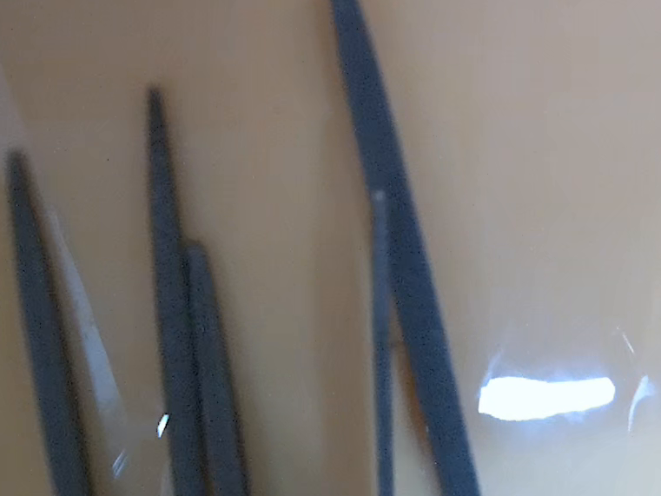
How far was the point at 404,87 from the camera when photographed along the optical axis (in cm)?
6.3

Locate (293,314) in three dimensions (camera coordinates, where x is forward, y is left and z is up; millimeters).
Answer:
(71, 4, -8)

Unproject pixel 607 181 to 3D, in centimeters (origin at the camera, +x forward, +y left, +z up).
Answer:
(6.6, -3.2, 0.7)

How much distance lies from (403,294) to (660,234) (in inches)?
1.26

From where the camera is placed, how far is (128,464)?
3.07 inches

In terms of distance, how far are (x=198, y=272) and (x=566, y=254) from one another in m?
0.04

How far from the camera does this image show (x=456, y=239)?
68 millimetres

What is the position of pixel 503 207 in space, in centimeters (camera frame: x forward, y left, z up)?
(6.7, -2.0, 0.4)

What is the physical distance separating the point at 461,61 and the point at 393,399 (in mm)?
39

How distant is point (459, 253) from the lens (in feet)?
0.23

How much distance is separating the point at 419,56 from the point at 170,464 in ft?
0.18

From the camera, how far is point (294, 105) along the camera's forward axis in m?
0.06

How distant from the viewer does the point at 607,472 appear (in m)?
0.08

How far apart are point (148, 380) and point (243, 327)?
0.54 inches

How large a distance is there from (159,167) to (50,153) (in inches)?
0.43

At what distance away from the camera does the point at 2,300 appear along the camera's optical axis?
2.78 inches

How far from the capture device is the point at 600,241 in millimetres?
68

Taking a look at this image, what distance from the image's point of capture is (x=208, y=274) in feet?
0.23
